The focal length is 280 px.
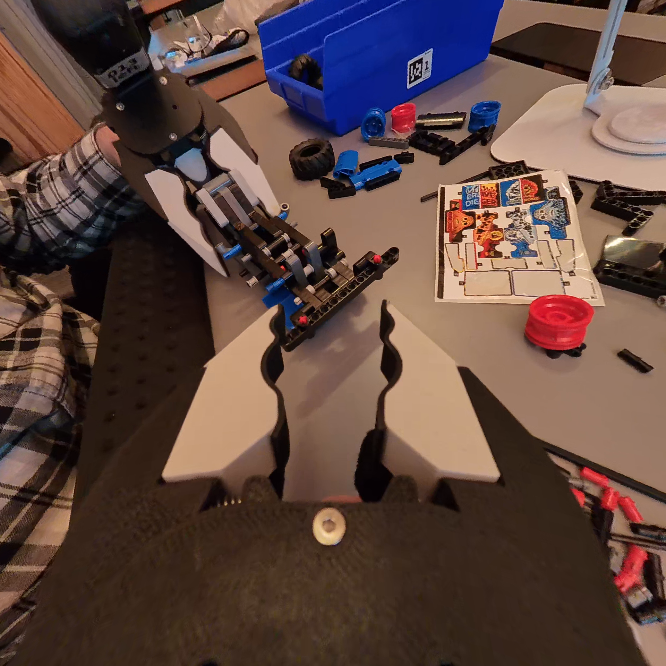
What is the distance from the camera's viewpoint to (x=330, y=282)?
7.65 inches

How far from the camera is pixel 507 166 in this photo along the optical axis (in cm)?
27.8

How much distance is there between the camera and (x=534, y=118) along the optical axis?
0.31 metres

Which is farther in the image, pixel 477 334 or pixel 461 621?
pixel 477 334

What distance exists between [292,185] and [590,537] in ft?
1.28

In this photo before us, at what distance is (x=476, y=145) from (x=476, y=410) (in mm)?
354

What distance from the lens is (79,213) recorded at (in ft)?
1.05

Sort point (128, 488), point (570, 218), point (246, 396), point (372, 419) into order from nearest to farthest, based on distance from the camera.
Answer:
1. point (128, 488)
2. point (246, 396)
3. point (372, 419)
4. point (570, 218)

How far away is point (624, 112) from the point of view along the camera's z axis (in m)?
0.27

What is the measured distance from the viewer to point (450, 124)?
0.34 metres

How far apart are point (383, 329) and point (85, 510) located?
0.11m

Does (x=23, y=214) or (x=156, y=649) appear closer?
(x=156, y=649)

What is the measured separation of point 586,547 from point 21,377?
11.89 inches

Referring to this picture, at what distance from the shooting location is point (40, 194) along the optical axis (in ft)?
1.02

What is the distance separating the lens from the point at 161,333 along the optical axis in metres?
0.24

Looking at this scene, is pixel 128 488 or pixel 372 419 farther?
pixel 372 419

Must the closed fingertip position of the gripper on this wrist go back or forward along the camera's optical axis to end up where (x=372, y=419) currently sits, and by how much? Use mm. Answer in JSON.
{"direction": "forward", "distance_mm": 30}

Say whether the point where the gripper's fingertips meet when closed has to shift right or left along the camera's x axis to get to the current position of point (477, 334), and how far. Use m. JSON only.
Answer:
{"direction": "right", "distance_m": 0.102}

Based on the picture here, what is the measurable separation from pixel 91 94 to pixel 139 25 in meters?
3.39

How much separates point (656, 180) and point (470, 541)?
1.124 feet

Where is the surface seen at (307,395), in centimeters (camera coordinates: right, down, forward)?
(-1.8, 4.5, 20.2)

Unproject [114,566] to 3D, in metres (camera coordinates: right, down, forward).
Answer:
(-0.037, 0.040, 0.047)

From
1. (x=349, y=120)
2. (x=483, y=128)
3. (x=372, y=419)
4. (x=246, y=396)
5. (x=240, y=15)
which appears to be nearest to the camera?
(x=246, y=396)

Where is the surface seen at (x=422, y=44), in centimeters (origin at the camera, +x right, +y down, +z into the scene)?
(11.5, -37.0, 35.8)

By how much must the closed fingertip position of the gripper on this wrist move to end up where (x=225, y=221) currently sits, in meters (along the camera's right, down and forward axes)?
(-0.091, -0.080, 0.083)

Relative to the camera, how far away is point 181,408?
2.99 inches

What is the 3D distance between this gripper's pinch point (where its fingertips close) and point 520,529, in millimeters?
118
